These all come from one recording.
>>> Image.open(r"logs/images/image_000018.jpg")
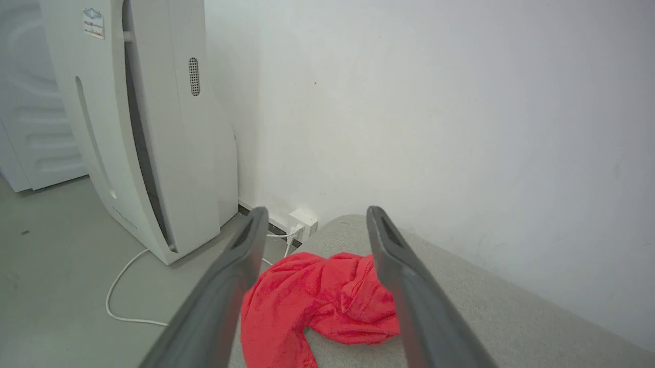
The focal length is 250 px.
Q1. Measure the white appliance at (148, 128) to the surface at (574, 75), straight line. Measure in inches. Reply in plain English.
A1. Straight-line distance, the white appliance at (148, 128) to the surface at (574, 75): 32.9 inches.

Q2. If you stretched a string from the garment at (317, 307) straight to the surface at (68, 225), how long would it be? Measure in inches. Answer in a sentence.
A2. From the garment at (317, 307) to the surface at (68, 225) it is 40.7 inches.

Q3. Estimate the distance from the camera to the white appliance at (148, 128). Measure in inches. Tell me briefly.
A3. The depth of the white appliance at (148, 128) is 22.2 inches.

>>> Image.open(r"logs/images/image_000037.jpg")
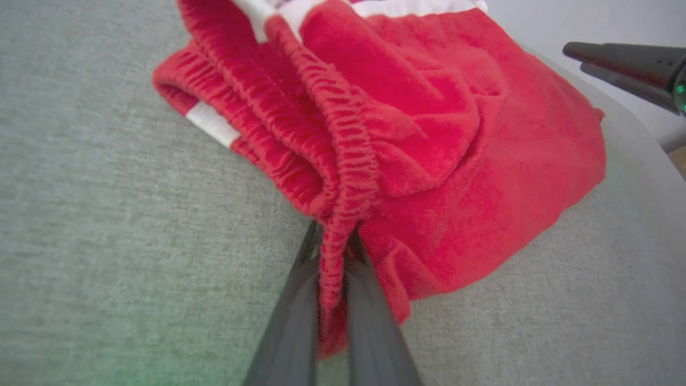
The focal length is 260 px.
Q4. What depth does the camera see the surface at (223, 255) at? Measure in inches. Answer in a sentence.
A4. The estimated depth of the surface at (223, 255) from the camera is 3.3 inches.

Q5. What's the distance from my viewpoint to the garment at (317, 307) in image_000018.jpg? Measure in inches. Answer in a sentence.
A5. The camera is separated from the garment at (317, 307) in image_000018.jpg by 12.0 inches.

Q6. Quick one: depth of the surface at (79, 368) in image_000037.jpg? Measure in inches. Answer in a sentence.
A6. The z-distance from the camera to the surface at (79, 368) in image_000037.jpg is 2.5 inches.

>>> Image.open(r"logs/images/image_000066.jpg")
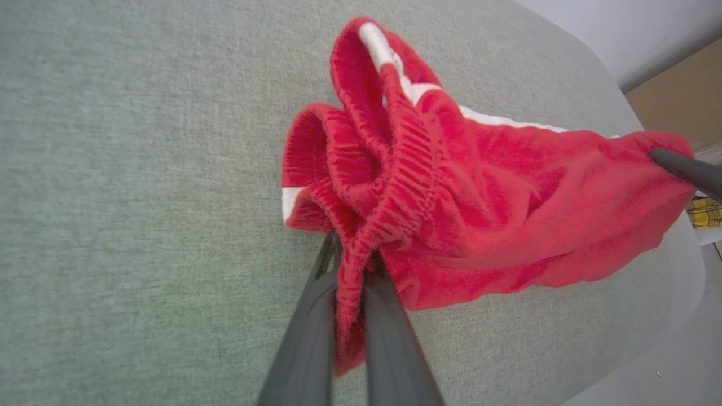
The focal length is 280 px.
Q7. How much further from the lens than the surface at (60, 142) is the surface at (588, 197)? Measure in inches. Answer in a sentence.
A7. The distance from the camera to the surface at (588, 197) minus the distance to the surface at (60, 142) comes out to 2.3 inches.

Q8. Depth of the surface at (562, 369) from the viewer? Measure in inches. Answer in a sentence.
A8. Relative to the camera, the surface at (562, 369) sits at a depth of 7.0 inches.

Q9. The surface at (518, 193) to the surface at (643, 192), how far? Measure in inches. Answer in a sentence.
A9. The real-world distance between the surface at (518, 193) and the surface at (643, 192) is approximately 5.2 inches.

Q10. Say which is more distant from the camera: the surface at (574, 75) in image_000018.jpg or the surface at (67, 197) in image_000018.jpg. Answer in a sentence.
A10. Depth comparison of the surface at (574, 75) in image_000018.jpg and the surface at (67, 197) in image_000018.jpg: the farther is the surface at (67, 197) in image_000018.jpg.

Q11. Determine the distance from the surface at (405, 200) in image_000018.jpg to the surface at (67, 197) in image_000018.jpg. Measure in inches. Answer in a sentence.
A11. In the real scene, the surface at (405, 200) in image_000018.jpg and the surface at (67, 197) in image_000018.jpg are separated by 49.7 inches, point to point.

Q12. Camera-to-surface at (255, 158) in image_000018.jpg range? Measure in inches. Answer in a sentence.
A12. Looking through the camera, the surface at (255, 158) in image_000018.jpg is about 35.9 inches away.

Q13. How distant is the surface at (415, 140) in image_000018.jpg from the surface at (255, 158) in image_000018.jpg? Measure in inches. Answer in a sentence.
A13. Between the surface at (255, 158) in image_000018.jpg and the surface at (415, 140) in image_000018.jpg, the distance is 22.2 inches.

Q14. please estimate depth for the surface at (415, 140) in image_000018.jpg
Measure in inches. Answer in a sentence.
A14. The image puts the surface at (415, 140) in image_000018.jpg at a depth of 23.2 inches.

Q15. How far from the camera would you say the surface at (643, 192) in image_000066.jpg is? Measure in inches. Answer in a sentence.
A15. The surface at (643, 192) in image_000066.jpg lies at roughly 7.1 inches from the camera.

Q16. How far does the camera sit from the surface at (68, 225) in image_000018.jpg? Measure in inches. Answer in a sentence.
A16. Relative to the camera, the surface at (68, 225) in image_000018.jpg sits at a depth of 33.2 inches.

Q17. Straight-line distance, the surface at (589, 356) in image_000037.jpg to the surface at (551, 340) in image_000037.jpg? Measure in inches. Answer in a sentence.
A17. From the surface at (589, 356) in image_000037.jpg to the surface at (551, 340) in image_000037.jpg it is 1.1 inches.

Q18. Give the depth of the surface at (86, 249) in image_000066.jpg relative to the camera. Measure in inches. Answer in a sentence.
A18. From the look of it, the surface at (86, 249) in image_000066.jpg is 3.6 inches from the camera.

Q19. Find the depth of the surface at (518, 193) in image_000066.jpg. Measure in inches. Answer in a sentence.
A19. From the lens, the surface at (518, 193) in image_000066.jpg is about 4.9 inches away.

